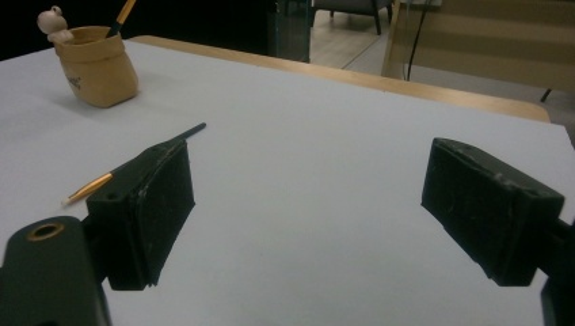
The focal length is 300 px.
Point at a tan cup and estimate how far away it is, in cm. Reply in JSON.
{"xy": [94, 60], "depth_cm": 33.1}
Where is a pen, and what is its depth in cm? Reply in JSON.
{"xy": [75, 196], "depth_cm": 23.5}
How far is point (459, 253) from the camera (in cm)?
19.4
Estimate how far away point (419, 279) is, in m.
0.181
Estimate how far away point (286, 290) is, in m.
0.178
